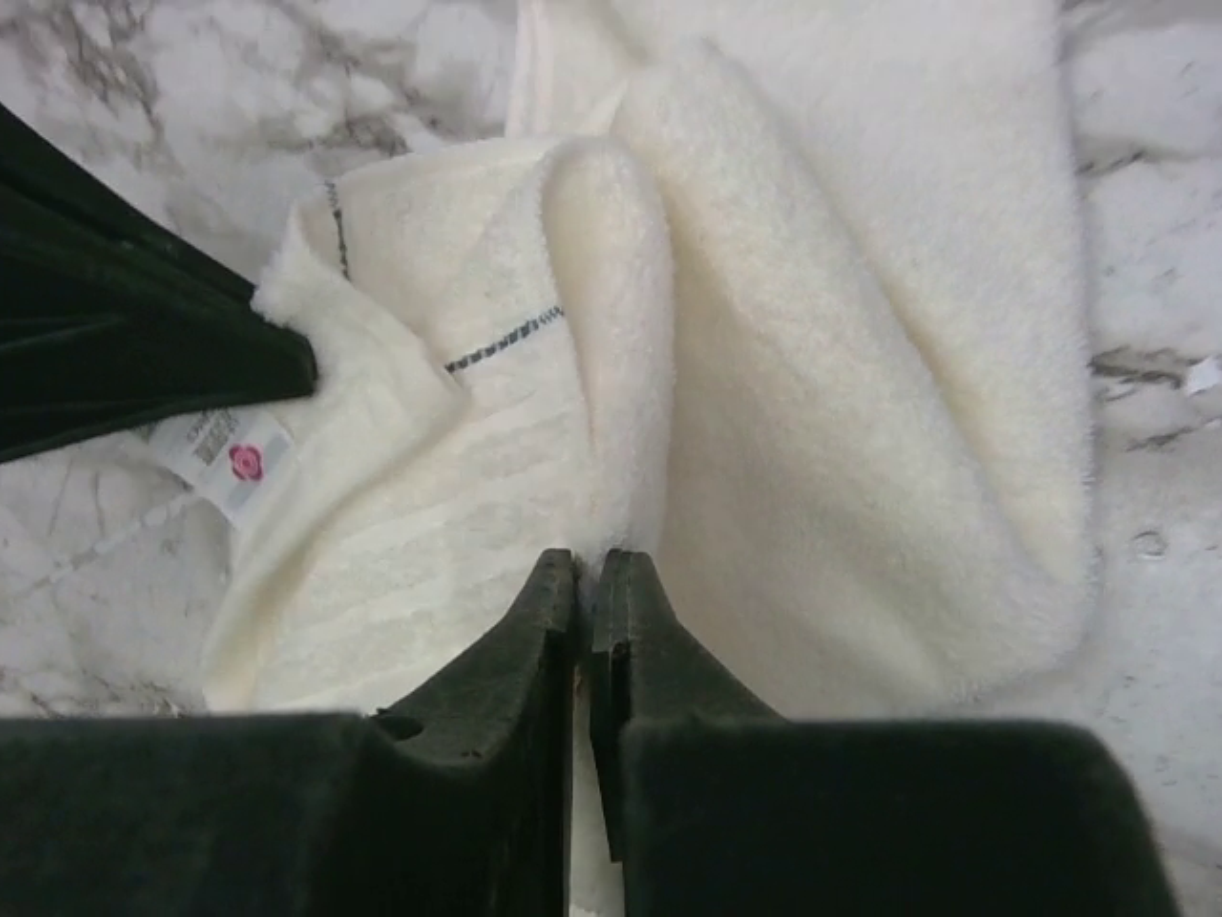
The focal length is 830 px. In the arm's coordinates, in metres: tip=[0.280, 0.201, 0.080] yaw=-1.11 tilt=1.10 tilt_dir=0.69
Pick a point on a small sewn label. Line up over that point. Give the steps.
Small sewn label: pixel (222, 447)
Where the gripper would land: (679, 574)
Offset right in the image ≈ -0.096 m
Offset up in the image ≈ 0.030 m
Image right, in the arm's axes = (cos(yaw), sin(yaw)) = (cos(-1.11), sin(-1.11)) = (0.445, -0.896)
Image up, in the arm's axes = (-sin(yaw), cos(yaw)) = (0.896, 0.445)
Move = offset right × image right + offset up × image up = -0.096 × (0.445, -0.896) + 0.030 × (0.896, 0.445) = (-0.016, 0.099) m
Target = tip + move = (0.280, 0.201) + (-0.016, 0.099) = (0.264, 0.300) m
Distance to move = √((-0.016)² + 0.099²) = 0.100 m
Lined up before moving (within 0.02 m)? 0.100 ≥ 0.02, so no
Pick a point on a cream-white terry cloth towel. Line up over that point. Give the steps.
Cream-white terry cloth towel: pixel (852, 142)
Where the gripper would land: (679, 574)
Offset right in the image ≈ 0.042 m
Offset up in the image ≈ 0.103 m
Image right, in the arm's axes = (cos(yaw), sin(yaw)) = (cos(-1.11), sin(-1.11)) = (0.445, -0.896)
Image up, in the arm's axes = (-sin(yaw), cos(yaw)) = (0.896, 0.445)
Move = offset right × image right + offset up × image up = 0.042 × (0.445, -0.896) + 0.103 × (0.896, 0.445) = (0.111, 0.008) m
Target = tip + move = (0.280, 0.201) + (0.111, 0.008) = (0.391, 0.209) m
Distance to move = √(0.111² + 0.008²) = 0.111 m
Lined up before moving (within 0.02 m)? 0.111 ≥ 0.02, so no
